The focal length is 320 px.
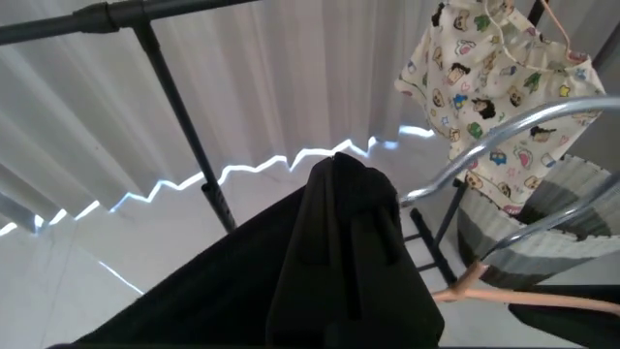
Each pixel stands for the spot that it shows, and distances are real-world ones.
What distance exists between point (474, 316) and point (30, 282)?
1.873m

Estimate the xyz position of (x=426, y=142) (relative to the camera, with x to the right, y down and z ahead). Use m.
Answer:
(0.651, -0.182, 1.742)

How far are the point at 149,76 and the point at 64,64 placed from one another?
266 mm

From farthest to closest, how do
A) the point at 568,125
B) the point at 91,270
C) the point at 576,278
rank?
the point at 91,270 > the point at 576,278 > the point at 568,125

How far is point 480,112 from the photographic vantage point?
75.9cm

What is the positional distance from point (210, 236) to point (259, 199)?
29.6cm

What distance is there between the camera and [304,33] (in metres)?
1.228

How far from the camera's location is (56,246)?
1.493 meters

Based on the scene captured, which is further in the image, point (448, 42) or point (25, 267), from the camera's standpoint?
point (25, 267)

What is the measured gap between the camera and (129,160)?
149.0 cm

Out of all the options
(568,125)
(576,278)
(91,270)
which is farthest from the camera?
(91,270)

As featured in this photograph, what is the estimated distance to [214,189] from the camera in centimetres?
71.5

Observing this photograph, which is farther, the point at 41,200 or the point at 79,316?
the point at 41,200

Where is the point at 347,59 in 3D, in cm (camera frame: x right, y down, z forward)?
(16.6, -50.3, 136.1)

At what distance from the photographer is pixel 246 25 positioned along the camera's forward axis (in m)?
1.152

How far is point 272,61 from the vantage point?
129.1 cm

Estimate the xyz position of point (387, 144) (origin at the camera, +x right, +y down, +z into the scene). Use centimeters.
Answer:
(43.3, -17.2, 175.4)

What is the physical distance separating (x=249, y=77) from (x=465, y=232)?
3.465ft

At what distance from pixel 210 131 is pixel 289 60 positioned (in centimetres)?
51.6

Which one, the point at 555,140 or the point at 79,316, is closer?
the point at 555,140

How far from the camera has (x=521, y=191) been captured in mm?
795

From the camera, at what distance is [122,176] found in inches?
60.26

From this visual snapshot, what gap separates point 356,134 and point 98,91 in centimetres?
117.3
